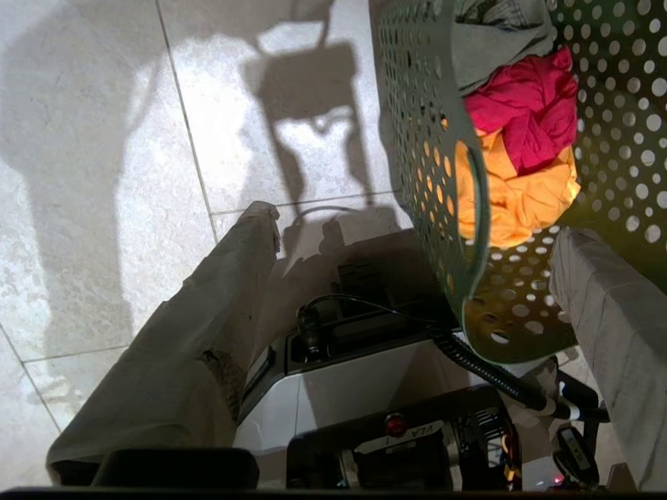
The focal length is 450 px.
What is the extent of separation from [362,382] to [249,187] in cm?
36.5

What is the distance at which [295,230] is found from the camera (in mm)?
765

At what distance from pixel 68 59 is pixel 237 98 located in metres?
0.22

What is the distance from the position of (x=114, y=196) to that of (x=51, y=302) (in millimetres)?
214

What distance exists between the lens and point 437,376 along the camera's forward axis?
1.767 ft

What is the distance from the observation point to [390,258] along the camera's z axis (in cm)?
79.4

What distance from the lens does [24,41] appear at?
0.63m

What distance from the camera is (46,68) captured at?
0.64 metres

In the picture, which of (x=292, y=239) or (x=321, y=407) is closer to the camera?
(x=321, y=407)

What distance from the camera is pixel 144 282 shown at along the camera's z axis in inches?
30.34

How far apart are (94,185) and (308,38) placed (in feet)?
1.26

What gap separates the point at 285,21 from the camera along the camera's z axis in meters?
0.65

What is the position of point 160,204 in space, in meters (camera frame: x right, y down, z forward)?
(-0.269, -0.071, 0.726)

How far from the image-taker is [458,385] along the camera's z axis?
549mm

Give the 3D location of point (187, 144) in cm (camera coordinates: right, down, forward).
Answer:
(-21.8, -15.8, 69.6)

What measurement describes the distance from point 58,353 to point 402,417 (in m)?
0.61

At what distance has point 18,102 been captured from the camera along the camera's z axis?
2.138ft

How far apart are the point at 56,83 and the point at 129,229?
220mm

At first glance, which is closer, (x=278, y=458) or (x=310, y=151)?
(x=278, y=458)

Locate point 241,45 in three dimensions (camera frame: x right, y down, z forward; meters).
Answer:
(-0.130, -0.290, 0.652)

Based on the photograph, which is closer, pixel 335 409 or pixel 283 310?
pixel 335 409
